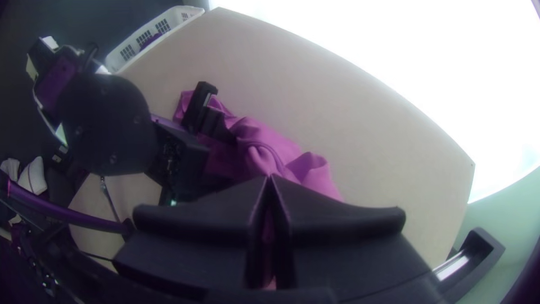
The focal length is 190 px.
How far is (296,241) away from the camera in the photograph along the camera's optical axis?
0.122 ft

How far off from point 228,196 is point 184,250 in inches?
1.24

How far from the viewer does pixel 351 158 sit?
14.73 inches

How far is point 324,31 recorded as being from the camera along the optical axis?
64.9cm

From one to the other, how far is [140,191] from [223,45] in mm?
512

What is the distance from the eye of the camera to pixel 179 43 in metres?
0.642

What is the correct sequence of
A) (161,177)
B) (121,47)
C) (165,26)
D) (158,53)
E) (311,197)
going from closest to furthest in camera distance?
1. (311,197)
2. (161,177)
3. (158,53)
4. (121,47)
5. (165,26)

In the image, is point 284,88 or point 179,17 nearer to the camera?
point 284,88

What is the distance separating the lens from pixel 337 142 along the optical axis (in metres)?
0.395

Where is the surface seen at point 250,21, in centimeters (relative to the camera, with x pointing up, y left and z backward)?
(42.1, 7.8, -66.8)

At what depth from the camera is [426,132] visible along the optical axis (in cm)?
38.3

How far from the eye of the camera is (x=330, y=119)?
0.423 meters

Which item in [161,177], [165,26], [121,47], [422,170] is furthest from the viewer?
[165,26]

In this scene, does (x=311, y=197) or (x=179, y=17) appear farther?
(x=179, y=17)

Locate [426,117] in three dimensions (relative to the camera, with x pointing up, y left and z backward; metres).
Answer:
(0.030, -0.429, -0.403)

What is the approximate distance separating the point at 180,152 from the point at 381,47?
647mm

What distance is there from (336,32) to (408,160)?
502mm

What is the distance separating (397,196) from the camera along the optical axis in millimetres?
321

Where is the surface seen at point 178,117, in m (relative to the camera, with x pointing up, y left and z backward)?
(0.027, 0.229, -0.440)

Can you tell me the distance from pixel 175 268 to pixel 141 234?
0.016 metres

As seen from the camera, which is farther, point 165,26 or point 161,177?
point 165,26

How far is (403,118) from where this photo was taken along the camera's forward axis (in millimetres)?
410

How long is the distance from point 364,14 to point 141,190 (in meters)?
0.798
